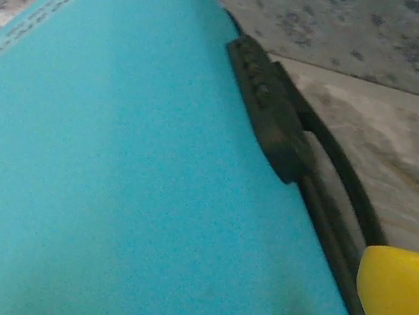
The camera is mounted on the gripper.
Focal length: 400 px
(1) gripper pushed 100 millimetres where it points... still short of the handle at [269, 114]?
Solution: no
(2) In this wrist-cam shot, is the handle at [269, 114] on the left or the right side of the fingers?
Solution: right
